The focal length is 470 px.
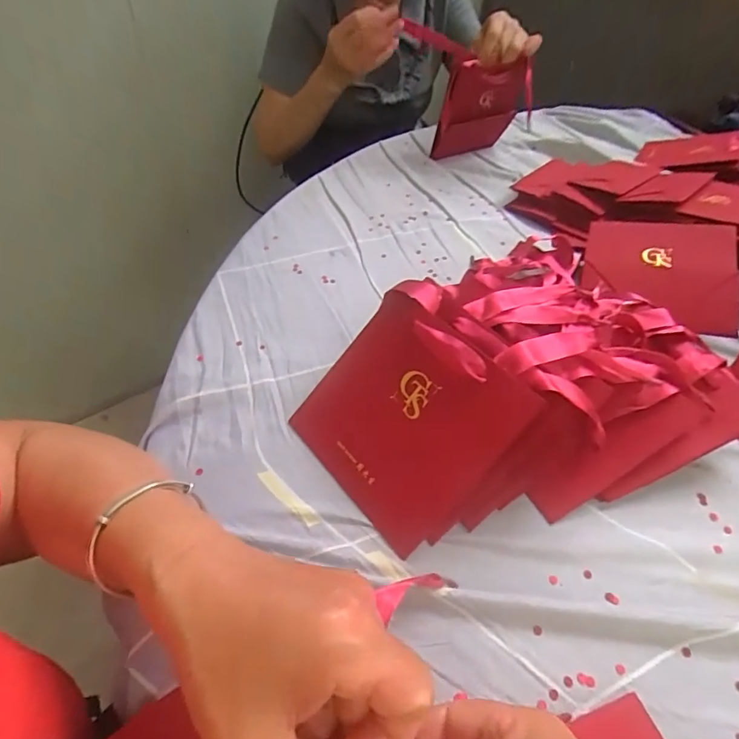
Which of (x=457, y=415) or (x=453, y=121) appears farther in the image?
(x=453, y=121)

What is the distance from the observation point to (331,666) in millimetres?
165

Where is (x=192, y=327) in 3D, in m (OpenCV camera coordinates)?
(-0.168, -0.040, 0.445)

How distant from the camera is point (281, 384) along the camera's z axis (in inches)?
16.02

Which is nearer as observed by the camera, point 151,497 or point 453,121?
point 151,497

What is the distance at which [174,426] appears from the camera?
1.217ft

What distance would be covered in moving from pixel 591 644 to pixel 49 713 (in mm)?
293

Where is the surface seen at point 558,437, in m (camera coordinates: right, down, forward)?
(0.131, 0.047, 0.330)

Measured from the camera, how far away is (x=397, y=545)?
31.9 centimetres

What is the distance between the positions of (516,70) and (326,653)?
2.439ft

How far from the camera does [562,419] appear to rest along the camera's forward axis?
32.5cm

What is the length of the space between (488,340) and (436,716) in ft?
0.716

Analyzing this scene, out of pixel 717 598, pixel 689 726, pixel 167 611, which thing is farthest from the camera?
pixel 717 598

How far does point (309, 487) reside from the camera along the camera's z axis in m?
0.346

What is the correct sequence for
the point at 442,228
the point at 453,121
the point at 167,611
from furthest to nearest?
1. the point at 453,121
2. the point at 442,228
3. the point at 167,611

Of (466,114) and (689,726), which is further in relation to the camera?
(466,114)

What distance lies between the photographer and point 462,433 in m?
0.316

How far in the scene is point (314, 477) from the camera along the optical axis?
35.1 centimetres

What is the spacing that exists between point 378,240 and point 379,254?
0.030 metres

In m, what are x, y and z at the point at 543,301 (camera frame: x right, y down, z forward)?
(0.139, -0.055, 0.379)

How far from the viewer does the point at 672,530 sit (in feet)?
1.124

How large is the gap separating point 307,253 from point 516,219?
0.968 feet

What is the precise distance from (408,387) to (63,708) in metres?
0.258
